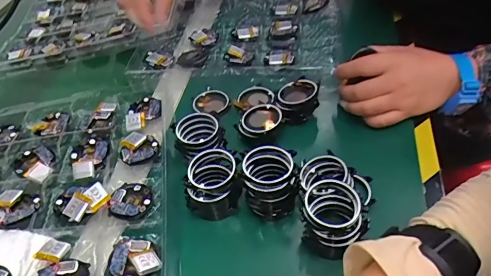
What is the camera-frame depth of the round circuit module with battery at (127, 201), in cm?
38.4
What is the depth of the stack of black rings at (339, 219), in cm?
34.2
